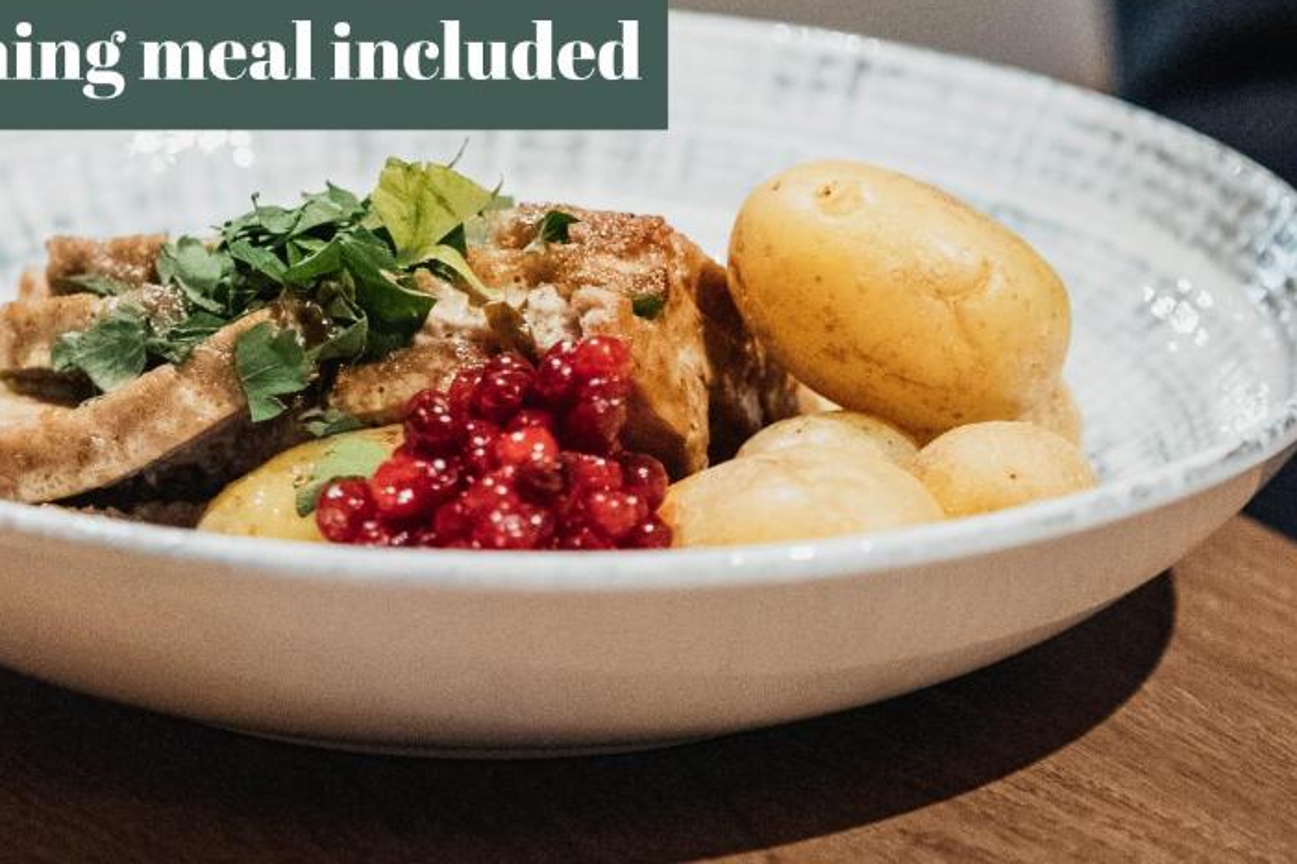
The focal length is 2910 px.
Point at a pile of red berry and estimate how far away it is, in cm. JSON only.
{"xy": [513, 465], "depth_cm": 41.0}
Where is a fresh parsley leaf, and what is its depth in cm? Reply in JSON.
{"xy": [424, 202], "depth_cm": 45.2}
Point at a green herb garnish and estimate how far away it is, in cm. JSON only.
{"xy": [302, 283], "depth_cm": 44.6}
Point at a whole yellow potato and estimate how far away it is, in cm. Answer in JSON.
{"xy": [898, 298], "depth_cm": 45.4}
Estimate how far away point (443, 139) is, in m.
0.573
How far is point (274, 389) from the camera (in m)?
0.438
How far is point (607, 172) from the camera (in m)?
0.571
